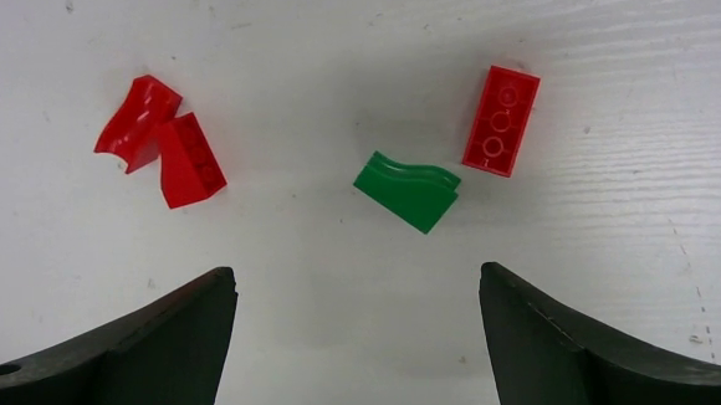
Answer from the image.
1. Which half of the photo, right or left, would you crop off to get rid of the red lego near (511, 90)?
right
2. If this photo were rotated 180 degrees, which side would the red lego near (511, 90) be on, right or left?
left
